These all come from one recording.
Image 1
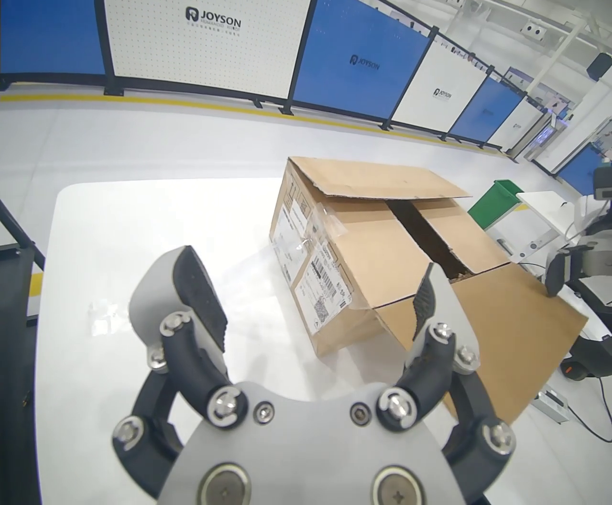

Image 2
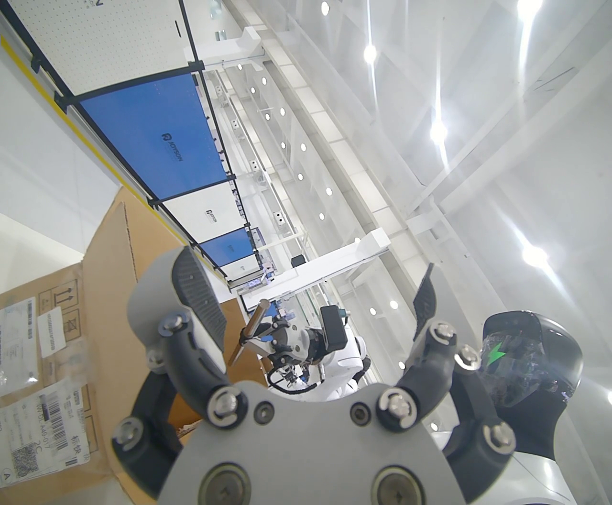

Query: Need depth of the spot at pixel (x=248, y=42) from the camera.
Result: 718 cm.
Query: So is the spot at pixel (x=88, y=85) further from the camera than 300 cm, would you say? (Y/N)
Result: N.
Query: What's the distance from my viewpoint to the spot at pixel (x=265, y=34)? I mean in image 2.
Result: 736 cm.
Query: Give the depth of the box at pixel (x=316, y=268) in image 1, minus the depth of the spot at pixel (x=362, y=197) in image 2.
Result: -597 cm.
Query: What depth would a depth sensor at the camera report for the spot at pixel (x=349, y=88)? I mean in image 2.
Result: 587 cm.
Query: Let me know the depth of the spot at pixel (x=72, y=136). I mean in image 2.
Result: 170 cm.
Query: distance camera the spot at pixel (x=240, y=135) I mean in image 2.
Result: 828 cm.
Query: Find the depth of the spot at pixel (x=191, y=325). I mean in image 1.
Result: 8 cm.
